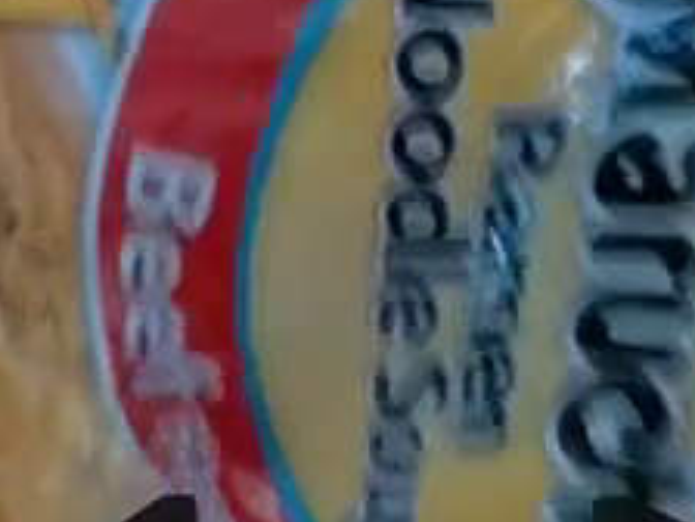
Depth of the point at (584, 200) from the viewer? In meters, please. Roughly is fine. 0.10
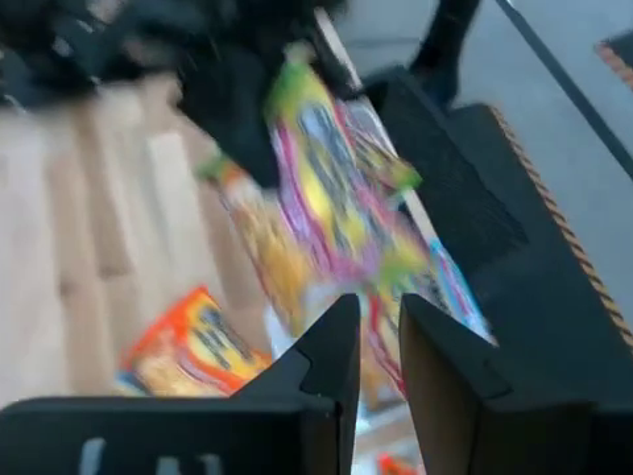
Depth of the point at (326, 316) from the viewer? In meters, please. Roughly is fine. 0.09
